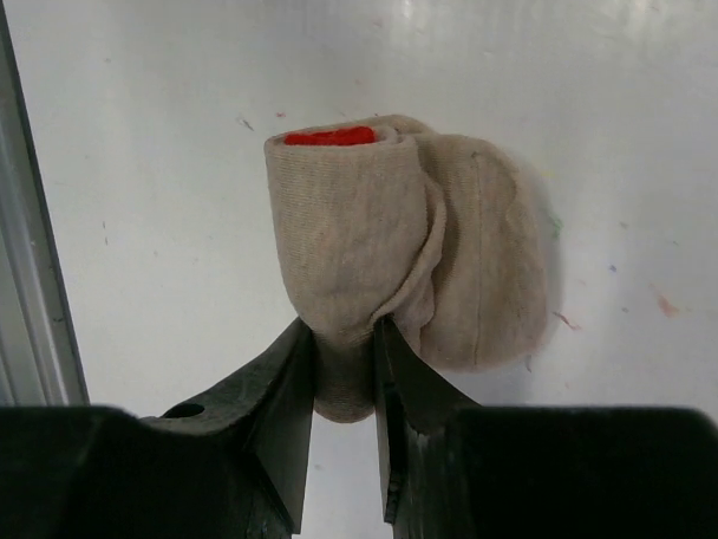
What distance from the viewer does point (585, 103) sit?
12.3cm

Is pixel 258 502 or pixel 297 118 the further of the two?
pixel 297 118

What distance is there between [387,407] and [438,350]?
69 millimetres

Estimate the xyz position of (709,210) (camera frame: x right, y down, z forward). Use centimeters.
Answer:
(9.3, -1.6, 12.1)

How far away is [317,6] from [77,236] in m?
0.151

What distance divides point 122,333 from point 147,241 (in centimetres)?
5.5

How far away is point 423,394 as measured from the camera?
84 mm

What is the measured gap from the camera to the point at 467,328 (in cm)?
14.7

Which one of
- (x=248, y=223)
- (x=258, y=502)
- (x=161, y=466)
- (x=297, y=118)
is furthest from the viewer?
(x=248, y=223)

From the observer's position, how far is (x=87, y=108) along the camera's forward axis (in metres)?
0.183

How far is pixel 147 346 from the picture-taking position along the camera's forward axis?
0.718 ft

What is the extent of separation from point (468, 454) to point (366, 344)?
9.6 centimetres

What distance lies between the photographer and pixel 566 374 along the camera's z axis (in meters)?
0.150

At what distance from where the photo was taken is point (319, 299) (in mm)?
121

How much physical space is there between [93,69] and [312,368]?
0.143m

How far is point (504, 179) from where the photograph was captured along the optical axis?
12.9 cm

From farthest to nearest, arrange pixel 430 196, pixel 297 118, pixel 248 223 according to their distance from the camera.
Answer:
1. pixel 248 223
2. pixel 297 118
3. pixel 430 196

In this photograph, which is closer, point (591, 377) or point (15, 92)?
point (591, 377)

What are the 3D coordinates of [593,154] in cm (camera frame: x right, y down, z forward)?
(6.5, -3.2, 12.6)

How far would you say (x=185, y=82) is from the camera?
164mm

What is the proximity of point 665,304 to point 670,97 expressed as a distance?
0.057 meters

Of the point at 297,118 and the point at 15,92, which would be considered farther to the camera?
the point at 15,92

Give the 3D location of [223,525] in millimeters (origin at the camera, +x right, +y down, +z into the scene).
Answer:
(-19, 35, 64)
